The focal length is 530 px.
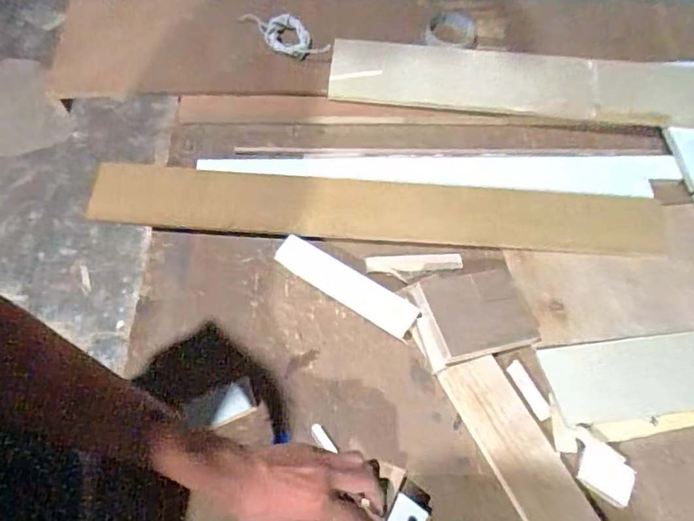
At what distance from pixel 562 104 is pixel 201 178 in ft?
1.820

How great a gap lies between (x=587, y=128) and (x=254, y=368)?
1.994 ft

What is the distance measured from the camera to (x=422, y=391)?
63.3 cm

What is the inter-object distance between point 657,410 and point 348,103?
23.35 inches

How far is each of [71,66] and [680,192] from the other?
37.23 inches

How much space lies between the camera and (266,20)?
87.4 cm

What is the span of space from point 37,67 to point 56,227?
0.611 metres

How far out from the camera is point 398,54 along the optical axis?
834 mm

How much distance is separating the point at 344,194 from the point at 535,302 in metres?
0.293

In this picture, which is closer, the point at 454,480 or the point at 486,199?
the point at 454,480

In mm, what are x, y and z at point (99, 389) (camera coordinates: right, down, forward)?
(-197, 102, 419)

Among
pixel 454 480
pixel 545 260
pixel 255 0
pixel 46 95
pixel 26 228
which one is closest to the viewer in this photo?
pixel 454 480

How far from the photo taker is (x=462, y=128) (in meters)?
0.813

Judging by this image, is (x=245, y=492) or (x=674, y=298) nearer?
(x=245, y=492)

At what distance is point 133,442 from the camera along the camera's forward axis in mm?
437

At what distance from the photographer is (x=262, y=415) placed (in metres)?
0.611

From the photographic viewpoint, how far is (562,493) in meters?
0.572

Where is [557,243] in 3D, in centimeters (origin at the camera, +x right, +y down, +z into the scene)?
(28.7, -2.4, 71.7)

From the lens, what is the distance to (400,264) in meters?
0.715

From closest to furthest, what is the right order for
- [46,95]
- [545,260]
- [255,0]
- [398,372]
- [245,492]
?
[245,492] < [398,372] < [545,260] < [255,0] < [46,95]

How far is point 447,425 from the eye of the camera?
61.2 cm

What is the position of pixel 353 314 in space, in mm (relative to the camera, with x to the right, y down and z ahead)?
(8, 69, 675)

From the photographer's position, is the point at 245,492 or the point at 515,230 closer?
the point at 245,492
